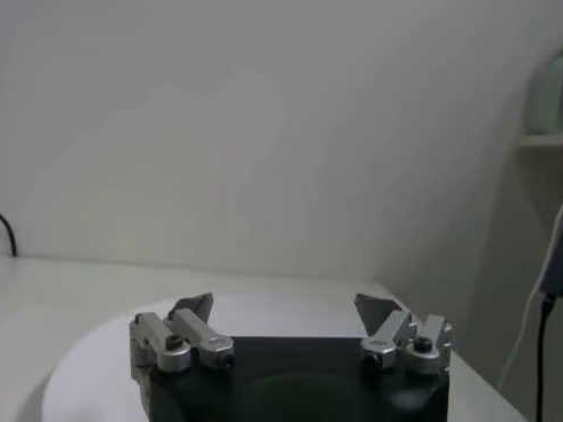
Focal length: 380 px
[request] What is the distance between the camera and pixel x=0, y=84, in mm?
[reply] Roughly 570mm.
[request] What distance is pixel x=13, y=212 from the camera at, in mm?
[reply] Roughly 600mm.
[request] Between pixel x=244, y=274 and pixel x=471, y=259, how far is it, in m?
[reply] Roughly 0.426m.
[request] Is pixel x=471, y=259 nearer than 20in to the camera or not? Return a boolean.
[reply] False
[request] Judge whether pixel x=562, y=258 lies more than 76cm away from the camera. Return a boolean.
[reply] False
